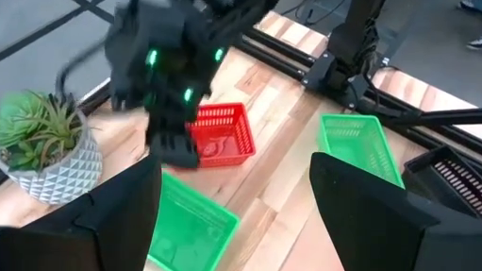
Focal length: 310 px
<question>Estimate the gripper-frame move that brings the fingertips to the green basket at (x=195, y=228). In inches, please. No need to be exact.</question>
<answer>1in to the left, 11in down and 12in forward from the fingertips.</answer>
